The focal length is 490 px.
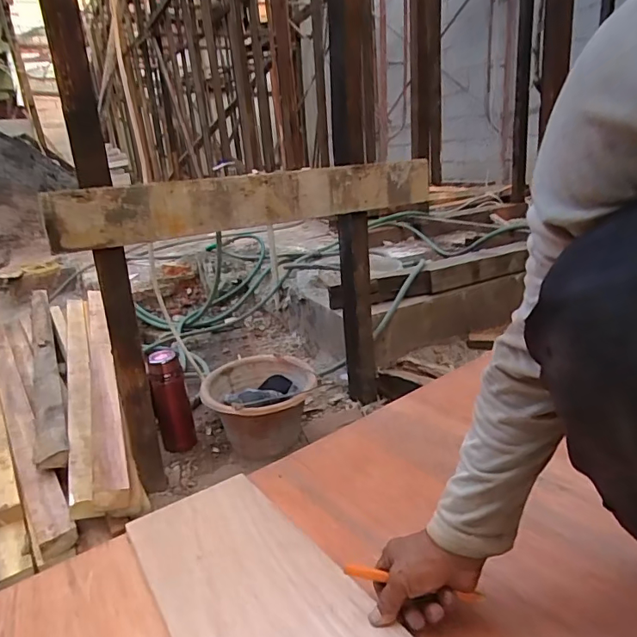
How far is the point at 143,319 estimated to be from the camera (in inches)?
74.20

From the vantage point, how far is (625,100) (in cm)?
20.8

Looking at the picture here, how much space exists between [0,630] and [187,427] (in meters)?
0.535

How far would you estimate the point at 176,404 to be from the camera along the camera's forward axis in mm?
1093

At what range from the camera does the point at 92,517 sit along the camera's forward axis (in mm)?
837

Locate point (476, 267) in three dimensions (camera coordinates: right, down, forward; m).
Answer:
(0.481, -0.156, 1.492)

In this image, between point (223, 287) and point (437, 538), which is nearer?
point (437, 538)

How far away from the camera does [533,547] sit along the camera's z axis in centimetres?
59.6

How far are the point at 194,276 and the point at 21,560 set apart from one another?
1.358 meters

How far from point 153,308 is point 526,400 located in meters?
1.698

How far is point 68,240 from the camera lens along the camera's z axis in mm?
773

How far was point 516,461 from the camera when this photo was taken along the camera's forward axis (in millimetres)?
457

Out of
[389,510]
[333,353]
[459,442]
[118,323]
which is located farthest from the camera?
[333,353]

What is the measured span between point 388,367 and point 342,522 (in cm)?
76.2

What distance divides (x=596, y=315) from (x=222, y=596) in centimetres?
55.1

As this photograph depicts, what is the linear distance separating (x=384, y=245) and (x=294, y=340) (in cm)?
75.5

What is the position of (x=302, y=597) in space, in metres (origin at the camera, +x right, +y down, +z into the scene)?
(-0.019, 0.325, 0.571)

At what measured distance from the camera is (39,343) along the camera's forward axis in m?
1.502

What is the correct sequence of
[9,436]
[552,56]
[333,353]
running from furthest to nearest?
[552,56], [333,353], [9,436]

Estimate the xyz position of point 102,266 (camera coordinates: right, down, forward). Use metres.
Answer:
(-0.374, -0.090, 0.851)

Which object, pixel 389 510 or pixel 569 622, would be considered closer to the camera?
pixel 569 622

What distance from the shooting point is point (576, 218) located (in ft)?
0.820

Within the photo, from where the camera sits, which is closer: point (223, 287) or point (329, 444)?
point (329, 444)
